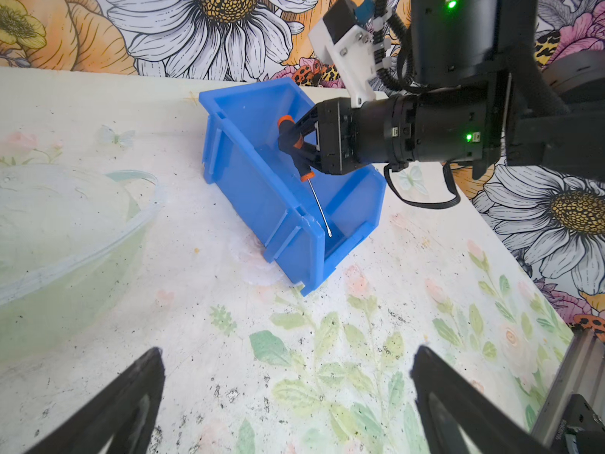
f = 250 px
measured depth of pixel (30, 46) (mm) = 329
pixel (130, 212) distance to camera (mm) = 298
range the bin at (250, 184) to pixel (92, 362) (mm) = 221
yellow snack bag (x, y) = No yellow snack bag in this image
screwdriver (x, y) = (318, 205)
